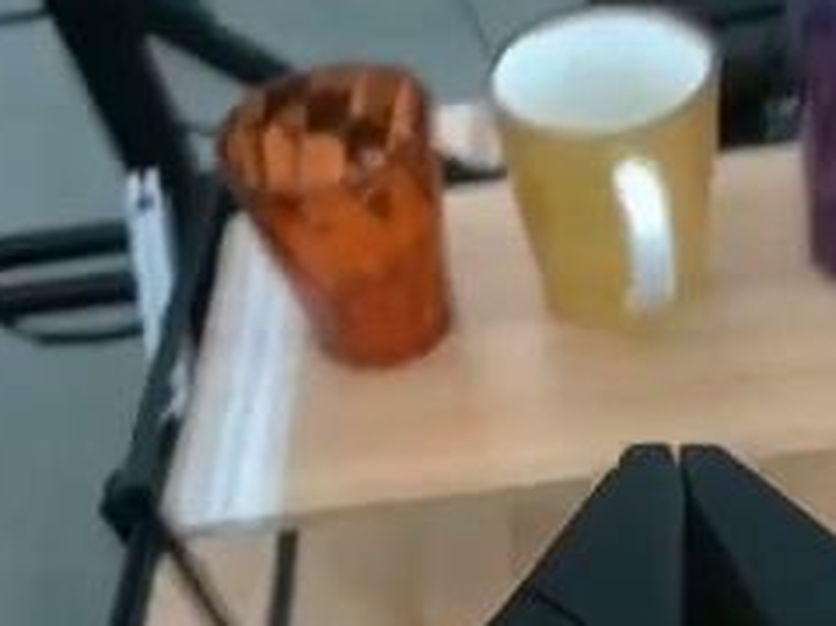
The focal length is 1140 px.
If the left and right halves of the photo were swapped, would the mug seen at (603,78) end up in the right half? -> No
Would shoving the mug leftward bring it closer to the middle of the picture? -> Yes
